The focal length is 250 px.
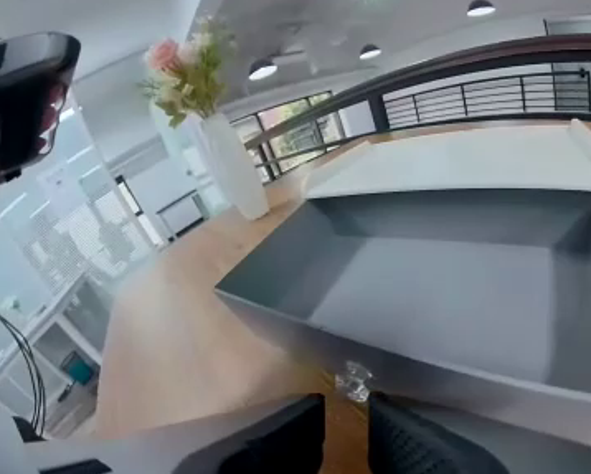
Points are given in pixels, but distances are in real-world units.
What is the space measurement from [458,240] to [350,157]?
15.9 centimetres

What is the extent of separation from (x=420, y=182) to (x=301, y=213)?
0.115m

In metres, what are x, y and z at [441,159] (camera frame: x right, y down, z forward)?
(0.121, -0.070, 0.186)

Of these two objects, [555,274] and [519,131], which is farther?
[519,131]

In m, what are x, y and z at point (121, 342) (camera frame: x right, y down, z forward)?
(-0.274, 0.151, 0.335)

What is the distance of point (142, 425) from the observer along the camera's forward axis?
0.175 meters

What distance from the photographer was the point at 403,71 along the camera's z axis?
33.42 inches

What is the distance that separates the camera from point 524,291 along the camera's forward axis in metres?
0.115

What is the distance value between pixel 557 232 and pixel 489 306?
7.9cm

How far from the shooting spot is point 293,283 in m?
0.218

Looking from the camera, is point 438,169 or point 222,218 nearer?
point 438,169

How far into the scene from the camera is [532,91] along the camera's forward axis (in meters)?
3.738

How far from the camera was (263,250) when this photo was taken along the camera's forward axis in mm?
206

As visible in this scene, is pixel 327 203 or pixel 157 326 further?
pixel 157 326

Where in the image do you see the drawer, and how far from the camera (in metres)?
[472,301], 0.132 metres

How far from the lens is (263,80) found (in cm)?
518.8

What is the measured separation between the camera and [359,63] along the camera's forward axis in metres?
5.603

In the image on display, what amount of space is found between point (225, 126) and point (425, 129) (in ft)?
2.160
